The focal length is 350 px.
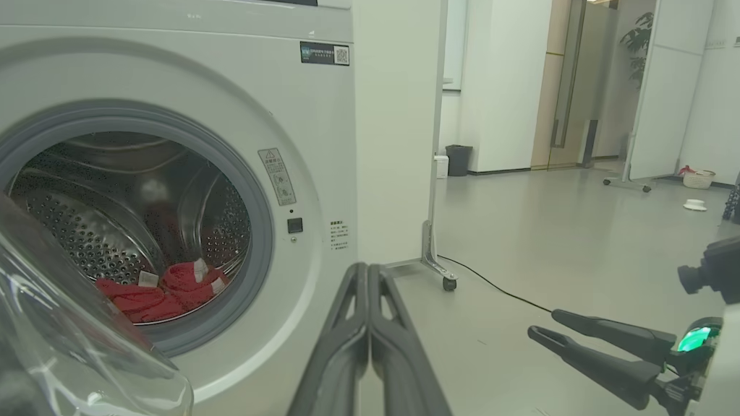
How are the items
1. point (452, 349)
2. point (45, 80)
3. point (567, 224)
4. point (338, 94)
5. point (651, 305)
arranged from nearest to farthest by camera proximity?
point (45, 80), point (338, 94), point (452, 349), point (651, 305), point (567, 224)

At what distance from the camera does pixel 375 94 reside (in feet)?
3.66

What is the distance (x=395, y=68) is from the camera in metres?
1.12

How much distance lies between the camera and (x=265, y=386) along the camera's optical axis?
50.5cm

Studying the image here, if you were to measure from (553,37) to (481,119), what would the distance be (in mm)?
1085

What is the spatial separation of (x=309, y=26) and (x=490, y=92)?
10.535 feet

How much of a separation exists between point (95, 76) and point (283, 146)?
20.5 cm

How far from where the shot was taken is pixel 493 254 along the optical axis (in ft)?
5.37

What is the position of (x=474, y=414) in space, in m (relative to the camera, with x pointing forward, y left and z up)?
(0.727, -0.226, -0.449)

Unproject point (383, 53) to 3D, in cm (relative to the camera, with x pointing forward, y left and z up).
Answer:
(109.1, -3.9, 46.0)

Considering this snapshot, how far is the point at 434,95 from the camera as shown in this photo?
1.21 meters

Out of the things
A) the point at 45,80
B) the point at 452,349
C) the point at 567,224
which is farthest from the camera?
the point at 567,224

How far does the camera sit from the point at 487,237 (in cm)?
185.7

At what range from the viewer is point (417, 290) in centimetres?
127.4

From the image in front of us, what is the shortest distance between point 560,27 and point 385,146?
3261 mm

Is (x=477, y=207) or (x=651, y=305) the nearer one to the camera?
(x=651, y=305)

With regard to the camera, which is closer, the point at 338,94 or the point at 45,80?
the point at 45,80

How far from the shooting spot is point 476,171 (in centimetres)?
350.1

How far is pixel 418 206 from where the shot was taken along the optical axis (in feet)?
4.31

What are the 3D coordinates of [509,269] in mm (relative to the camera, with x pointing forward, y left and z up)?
(1479, -587, -263)

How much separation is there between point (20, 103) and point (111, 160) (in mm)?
328

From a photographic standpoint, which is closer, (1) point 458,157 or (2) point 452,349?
(2) point 452,349

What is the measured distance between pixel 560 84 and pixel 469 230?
2.55 m
